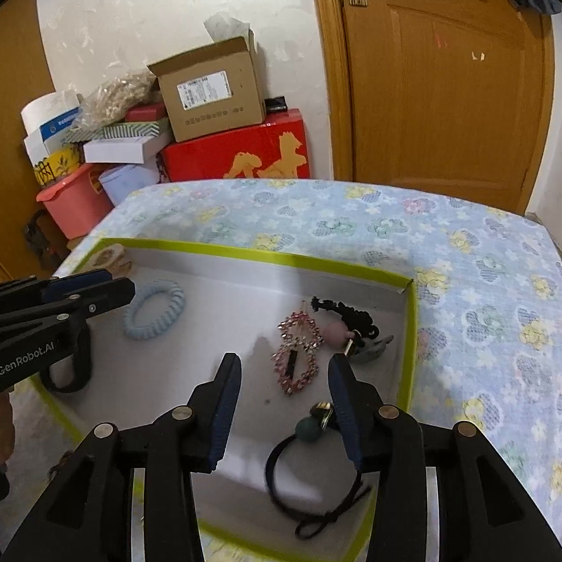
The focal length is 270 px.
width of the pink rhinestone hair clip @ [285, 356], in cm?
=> 2.3 cm
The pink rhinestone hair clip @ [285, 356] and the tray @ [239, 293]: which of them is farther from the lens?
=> The tray
